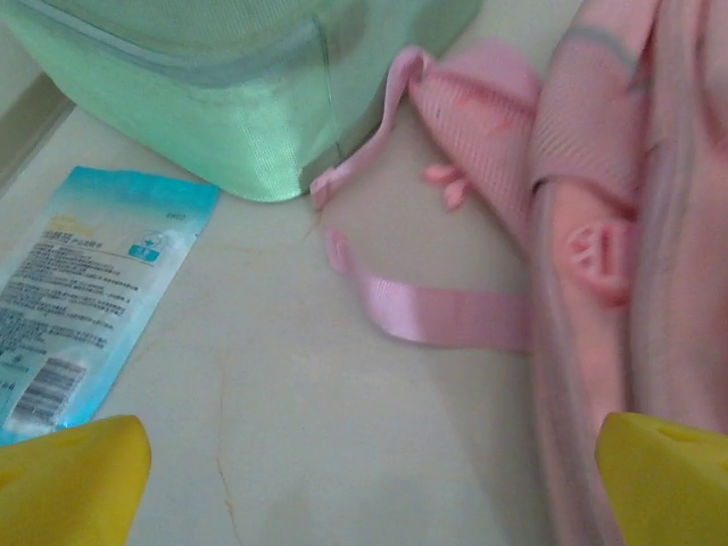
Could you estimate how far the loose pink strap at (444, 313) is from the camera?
around 20.7 centimetres
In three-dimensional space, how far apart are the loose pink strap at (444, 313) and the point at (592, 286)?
around 6.4 centimetres
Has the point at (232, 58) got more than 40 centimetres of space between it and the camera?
nope
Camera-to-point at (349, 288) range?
around 21.9 centimetres
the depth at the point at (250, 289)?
around 22.1 centimetres
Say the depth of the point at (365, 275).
around 21.8 centimetres
